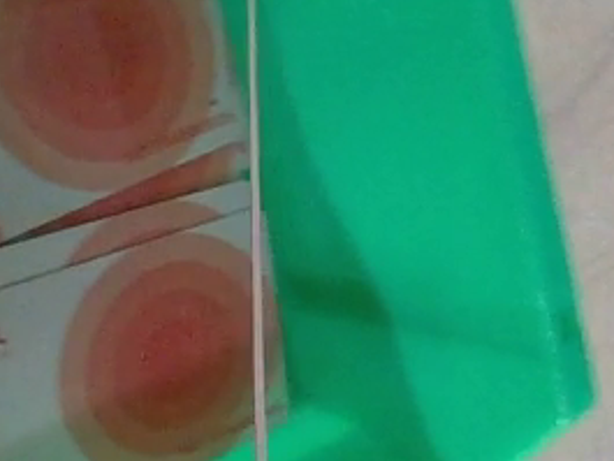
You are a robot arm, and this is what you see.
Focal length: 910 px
Q1. Report the depth value at the surface at <179, 177>. I need it in cm. Round it. Leave out the unit.
A1. 19

Q2. In this picture, how far from the camera is the surface at <608, 235> (cm)? Round it. Leave out the unit.
A2. 29

Q3. How far does the camera sit from the surface at <33, 40> (cm)? Round it. Leave out the unit.
A3. 17

Q4. How far off is the surface at <496, 89> from whoever took this picture (cm)? Round it. Leave out the unit.
A4. 15

Q5. From the camera's point of view, is the surface at <425, 385> more than 40 centimeters away? (Y/N)
A5. N.

Q6. Camera-to-surface at <401, 200> range (cm)? Round it. Leave out the unit.
A6. 17

Q7. How far away from the viewer does the surface at <348, 100> sit (cm)? Round it. Leave out the unit.
A7. 18

